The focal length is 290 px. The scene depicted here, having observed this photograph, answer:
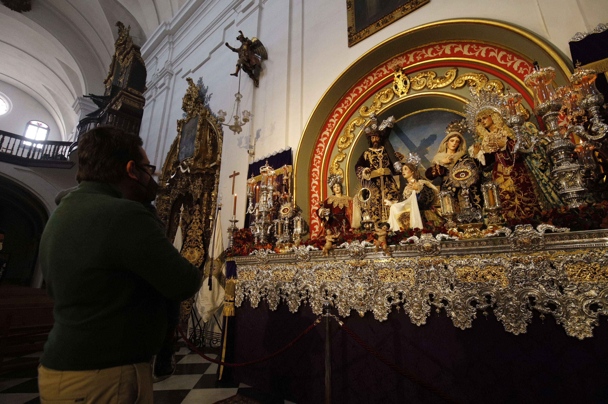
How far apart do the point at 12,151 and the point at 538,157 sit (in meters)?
17.7

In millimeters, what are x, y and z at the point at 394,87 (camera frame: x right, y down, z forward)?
(1429, -1818, 4664)

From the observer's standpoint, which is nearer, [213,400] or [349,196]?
[213,400]

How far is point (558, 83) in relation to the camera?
305 centimetres

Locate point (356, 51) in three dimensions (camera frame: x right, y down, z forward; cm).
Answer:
(91, -261, 508)

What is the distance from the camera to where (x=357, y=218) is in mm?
4410

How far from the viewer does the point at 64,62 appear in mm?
15820

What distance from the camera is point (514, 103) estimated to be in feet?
9.84

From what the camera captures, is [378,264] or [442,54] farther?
[442,54]

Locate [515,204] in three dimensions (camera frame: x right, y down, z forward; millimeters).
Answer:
(2160, 29, 3004)

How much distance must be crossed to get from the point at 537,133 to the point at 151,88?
13064 mm

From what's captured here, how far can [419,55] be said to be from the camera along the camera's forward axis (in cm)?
447

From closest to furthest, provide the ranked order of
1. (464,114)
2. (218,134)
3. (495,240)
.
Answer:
(495,240), (464,114), (218,134)

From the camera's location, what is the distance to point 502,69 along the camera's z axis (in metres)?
3.61

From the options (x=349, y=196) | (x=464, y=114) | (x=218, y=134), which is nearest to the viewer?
(x=464, y=114)

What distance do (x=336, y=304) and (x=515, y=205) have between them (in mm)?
2088

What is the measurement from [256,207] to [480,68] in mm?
3721

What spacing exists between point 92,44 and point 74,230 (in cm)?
1841

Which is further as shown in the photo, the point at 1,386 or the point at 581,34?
the point at 1,386

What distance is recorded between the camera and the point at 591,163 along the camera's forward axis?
8.02 feet

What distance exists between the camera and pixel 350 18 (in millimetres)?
5297

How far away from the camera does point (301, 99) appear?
5754 mm

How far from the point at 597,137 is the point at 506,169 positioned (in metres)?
0.87
